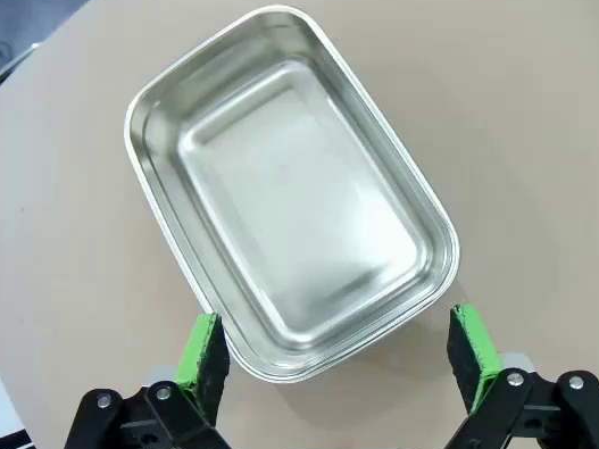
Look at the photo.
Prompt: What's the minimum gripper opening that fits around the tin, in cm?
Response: roughly 13.0 cm

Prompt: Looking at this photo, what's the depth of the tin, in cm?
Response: Maybe 25.5 cm.

